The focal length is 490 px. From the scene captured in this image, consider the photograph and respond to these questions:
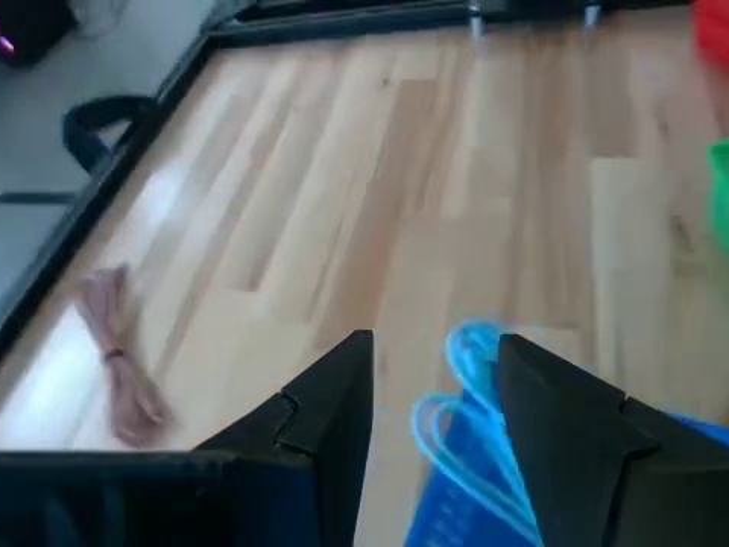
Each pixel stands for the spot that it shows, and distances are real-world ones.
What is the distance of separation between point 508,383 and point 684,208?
11.39 inches

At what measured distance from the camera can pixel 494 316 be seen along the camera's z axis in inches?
11.76

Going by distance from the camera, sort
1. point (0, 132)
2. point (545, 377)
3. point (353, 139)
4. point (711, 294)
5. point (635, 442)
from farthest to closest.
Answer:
1. point (0, 132)
2. point (353, 139)
3. point (711, 294)
4. point (545, 377)
5. point (635, 442)

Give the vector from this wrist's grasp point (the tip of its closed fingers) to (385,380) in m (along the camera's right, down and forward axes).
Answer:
(-0.004, 0.044, 0.184)

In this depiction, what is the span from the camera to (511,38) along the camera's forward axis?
0.48m

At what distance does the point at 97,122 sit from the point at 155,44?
3029mm

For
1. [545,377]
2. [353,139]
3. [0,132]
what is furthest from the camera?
[0,132]

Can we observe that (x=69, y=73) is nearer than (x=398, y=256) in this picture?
No

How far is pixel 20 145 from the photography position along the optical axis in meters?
2.71

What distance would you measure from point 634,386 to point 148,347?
1.027 feet

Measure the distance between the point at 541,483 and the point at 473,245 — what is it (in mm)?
265

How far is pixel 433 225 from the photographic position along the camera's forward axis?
0.36 meters

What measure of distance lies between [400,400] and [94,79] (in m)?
3.37

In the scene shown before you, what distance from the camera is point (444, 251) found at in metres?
0.34

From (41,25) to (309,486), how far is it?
431.7 cm

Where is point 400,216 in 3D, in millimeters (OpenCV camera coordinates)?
(27, -43, 371)

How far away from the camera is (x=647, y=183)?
0.33 m

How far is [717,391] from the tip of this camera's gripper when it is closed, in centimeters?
21.4

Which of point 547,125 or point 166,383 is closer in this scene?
point 166,383

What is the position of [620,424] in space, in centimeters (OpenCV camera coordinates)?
(3.4, 2.0, 6.3)

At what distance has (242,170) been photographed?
1.497 ft

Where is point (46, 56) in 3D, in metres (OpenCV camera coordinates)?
(-2.097, -1.430, 3.365)

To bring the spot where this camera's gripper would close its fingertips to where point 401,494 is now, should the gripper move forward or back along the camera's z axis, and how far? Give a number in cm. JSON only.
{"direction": "forward", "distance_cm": 14.2}

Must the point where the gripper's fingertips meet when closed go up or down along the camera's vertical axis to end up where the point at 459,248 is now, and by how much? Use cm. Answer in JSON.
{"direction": "up", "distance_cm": 3.7}

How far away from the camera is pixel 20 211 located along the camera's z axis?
7.563 ft

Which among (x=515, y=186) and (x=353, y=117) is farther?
(x=353, y=117)

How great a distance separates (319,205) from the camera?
401mm
